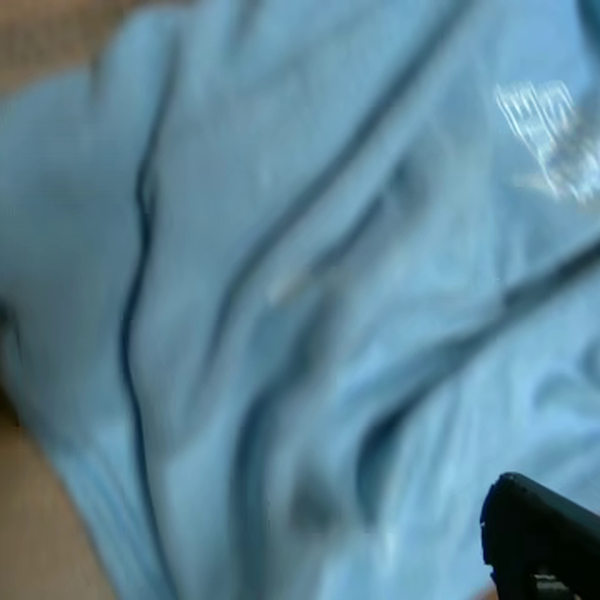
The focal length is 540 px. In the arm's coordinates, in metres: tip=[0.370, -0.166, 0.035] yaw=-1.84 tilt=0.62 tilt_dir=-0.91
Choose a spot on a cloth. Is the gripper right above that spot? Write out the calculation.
Cloth: pixel (357, 232)
Going straight down, the gripper lands at: (157, 439)
Gap right in the image ≈ 0.059 m
Gap up in the image ≈ 0.056 m
Image right, in the arm's axes = (cos(yaw), sin(yaw)) = (cos(-1.84), sin(-1.84)) = (-0.266, -0.964)
Image up, in the arm's axes = (-sin(yaw), cos(yaw)) = (0.964, -0.266)
Move = gap right * image right + gap up * image up = 0.059 * (-0.266, -0.964) + 0.056 * (0.964, -0.266) = (0.038, -0.072) m
Goal = tip + move = (0.370, -0.166) + (0.038, -0.072) = (0.408, -0.238) m
Distance to move = sqrt(0.038^2 + (-0.072)^2) = 0.081 m
Lined up (within 0.02 m)? 0.081 >= 0.02, so no
